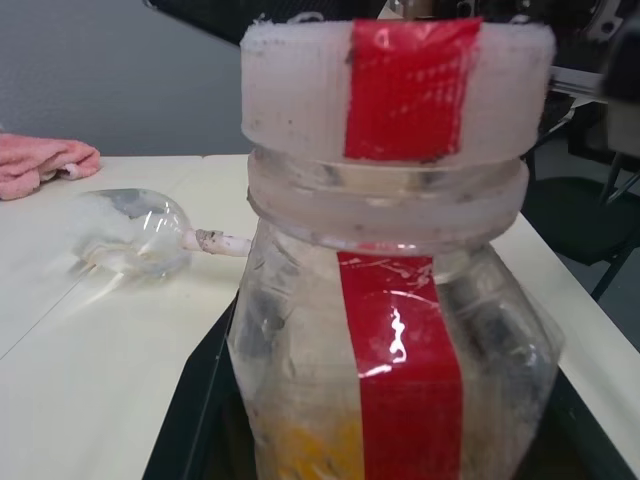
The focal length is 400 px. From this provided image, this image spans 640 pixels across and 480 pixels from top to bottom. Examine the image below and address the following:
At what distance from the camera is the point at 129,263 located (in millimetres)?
328

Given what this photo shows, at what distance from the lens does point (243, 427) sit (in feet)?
0.207

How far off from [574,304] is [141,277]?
34.7 centimetres

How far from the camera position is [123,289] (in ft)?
1.051

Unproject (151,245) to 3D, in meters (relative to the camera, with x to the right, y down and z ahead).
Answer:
(-0.135, 0.002, 0.316)

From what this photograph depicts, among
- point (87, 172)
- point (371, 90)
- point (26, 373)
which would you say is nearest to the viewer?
point (371, 90)

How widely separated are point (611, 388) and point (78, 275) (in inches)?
15.85

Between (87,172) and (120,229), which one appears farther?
(87,172)

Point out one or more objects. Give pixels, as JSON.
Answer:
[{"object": "wine glass", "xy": [135, 233]}]

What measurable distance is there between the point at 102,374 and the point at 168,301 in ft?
0.235

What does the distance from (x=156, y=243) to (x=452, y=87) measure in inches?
11.91

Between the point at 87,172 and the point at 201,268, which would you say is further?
the point at 87,172

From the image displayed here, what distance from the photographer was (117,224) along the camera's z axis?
0.312 metres

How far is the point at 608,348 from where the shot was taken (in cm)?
26.0

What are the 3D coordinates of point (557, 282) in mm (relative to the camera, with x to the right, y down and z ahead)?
(196, 32, 323)

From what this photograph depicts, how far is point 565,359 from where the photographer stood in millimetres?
257

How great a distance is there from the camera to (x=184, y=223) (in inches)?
12.61

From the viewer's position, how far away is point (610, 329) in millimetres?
273
